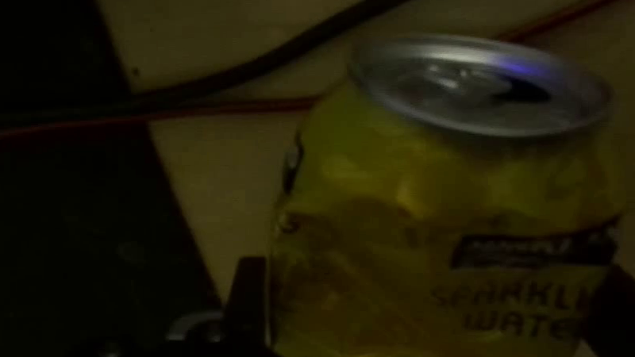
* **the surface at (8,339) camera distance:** 211 millimeters.
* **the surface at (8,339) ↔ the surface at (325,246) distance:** 150 millimeters.
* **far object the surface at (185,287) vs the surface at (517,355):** The surface at (185,287).
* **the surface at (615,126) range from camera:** 153 millimeters.
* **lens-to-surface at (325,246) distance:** 126 millimeters.
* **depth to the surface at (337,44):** 147 millimeters.
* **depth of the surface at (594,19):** 142 millimeters.
